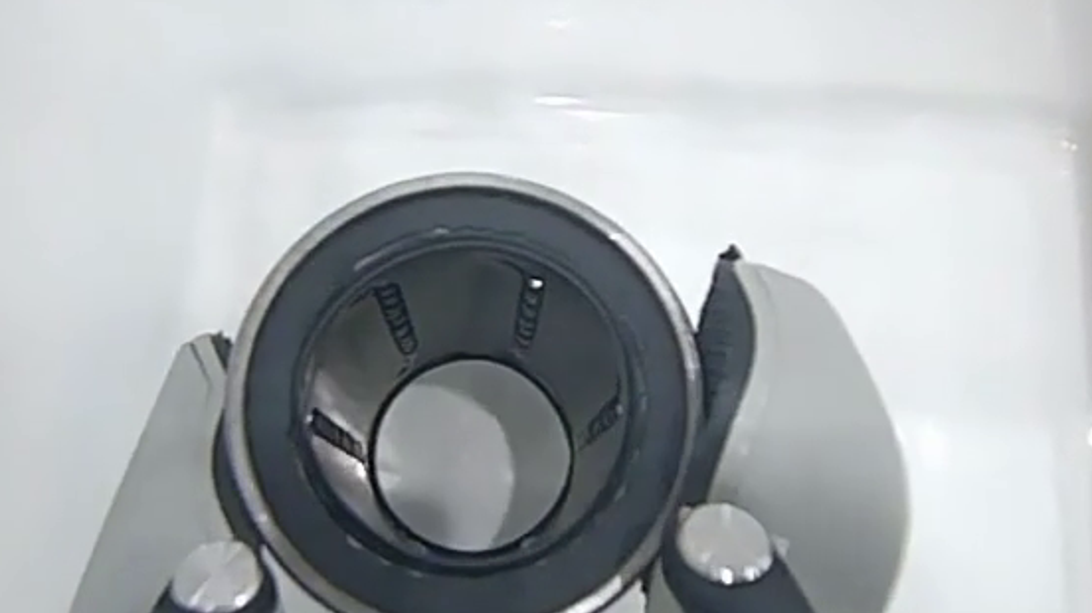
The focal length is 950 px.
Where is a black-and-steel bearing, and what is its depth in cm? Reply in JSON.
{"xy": [279, 412], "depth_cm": 10.7}
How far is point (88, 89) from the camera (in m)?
0.153
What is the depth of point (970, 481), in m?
0.170
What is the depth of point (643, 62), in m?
0.172
